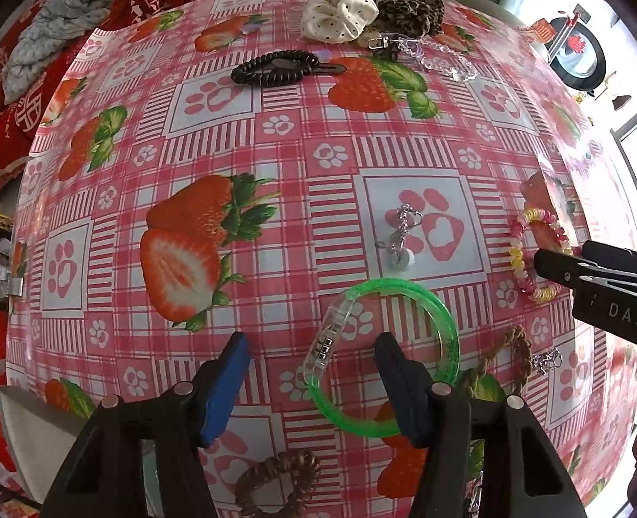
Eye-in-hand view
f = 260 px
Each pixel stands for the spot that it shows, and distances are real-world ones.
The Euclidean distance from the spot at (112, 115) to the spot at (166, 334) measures 8 in.
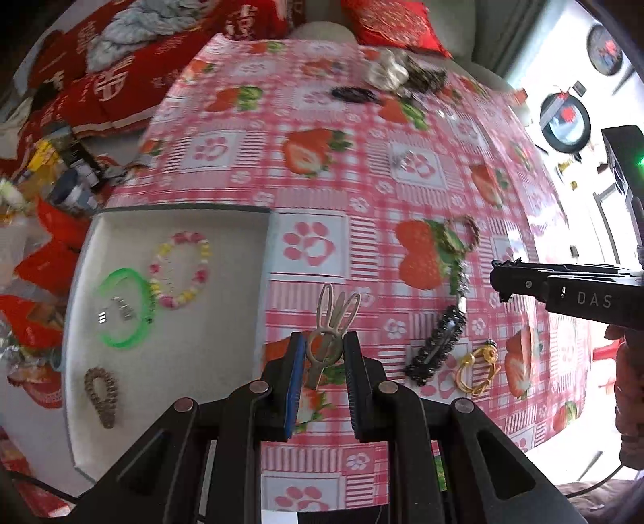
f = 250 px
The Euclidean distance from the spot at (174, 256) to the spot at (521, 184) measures 20 in.
